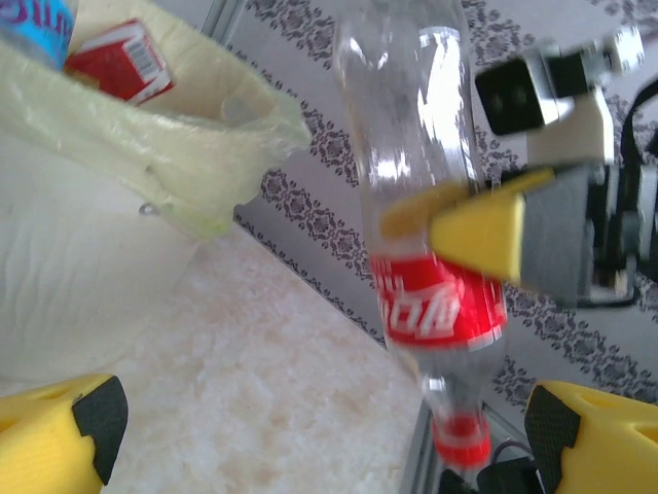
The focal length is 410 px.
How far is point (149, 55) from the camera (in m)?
0.365
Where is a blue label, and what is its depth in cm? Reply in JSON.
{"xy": [44, 21], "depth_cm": 28.6}
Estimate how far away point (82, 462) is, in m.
0.079
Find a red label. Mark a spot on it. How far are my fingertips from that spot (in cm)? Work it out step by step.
Where the fingertips would meet: pixel (325, 398), depth ≈ 9.4 cm
Red label: pixel (435, 303), depth ≈ 18.3 cm
Ahead = object depth - fingertip depth = 18.3 - 9.4 = 8.9 cm
Right of the fingertips ≈ 5.0 cm
Down from the fingertips ≈ -1.0 cm
Total distance = √(ahead² + right² + down²) = √(8.9² + 5.0² + (-1.0)²) = 10.3 cm
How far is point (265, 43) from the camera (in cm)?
70.8
